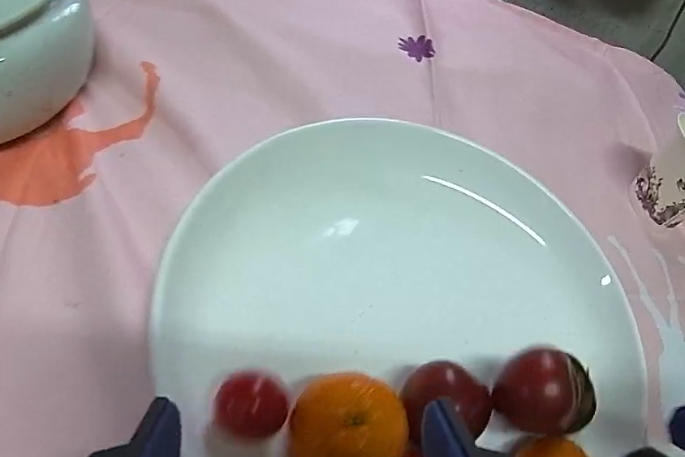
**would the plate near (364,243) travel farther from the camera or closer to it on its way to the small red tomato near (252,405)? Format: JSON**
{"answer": "closer"}

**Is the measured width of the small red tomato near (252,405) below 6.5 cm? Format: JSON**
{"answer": true}

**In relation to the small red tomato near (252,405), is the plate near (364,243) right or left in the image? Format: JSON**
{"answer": "right"}

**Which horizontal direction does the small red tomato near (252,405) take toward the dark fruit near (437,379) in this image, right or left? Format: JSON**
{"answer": "right"}

